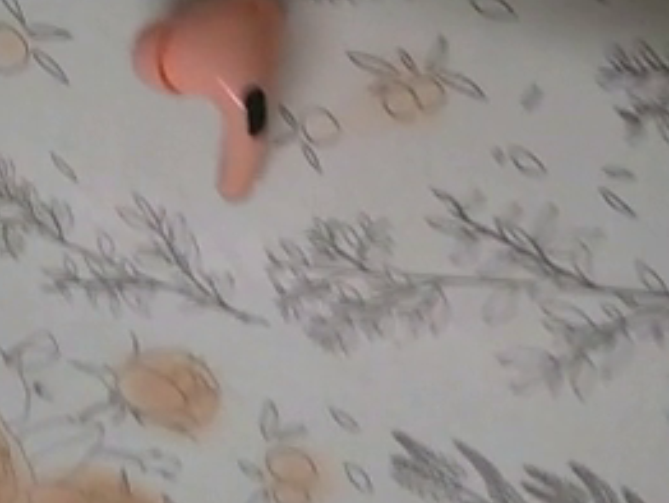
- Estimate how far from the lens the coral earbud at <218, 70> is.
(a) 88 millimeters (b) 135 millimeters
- b
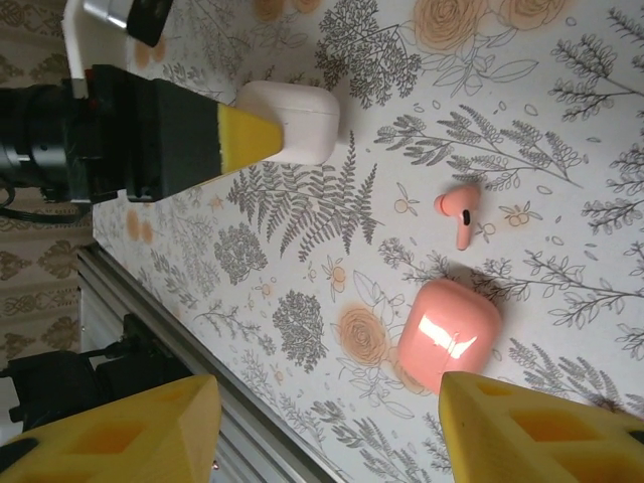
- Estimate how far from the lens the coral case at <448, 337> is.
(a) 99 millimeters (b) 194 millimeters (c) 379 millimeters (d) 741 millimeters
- b
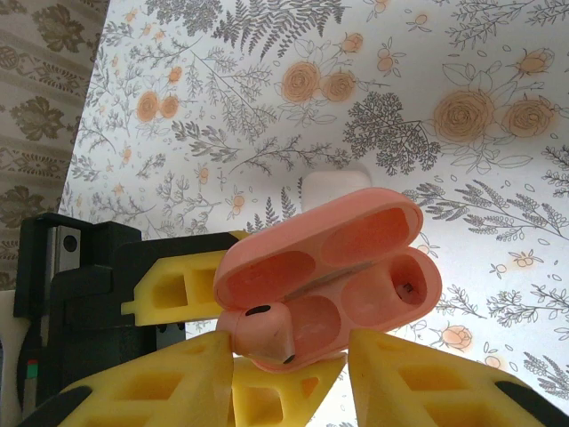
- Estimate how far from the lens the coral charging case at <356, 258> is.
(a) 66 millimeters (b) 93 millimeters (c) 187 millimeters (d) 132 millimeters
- b
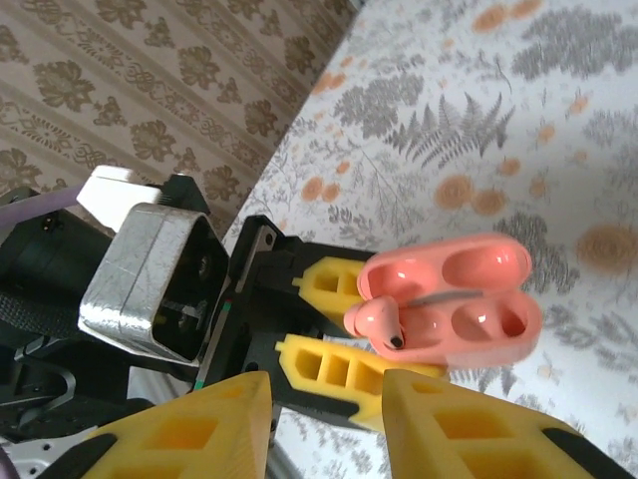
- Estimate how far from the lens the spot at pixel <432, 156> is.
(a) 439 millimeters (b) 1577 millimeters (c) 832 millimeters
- a
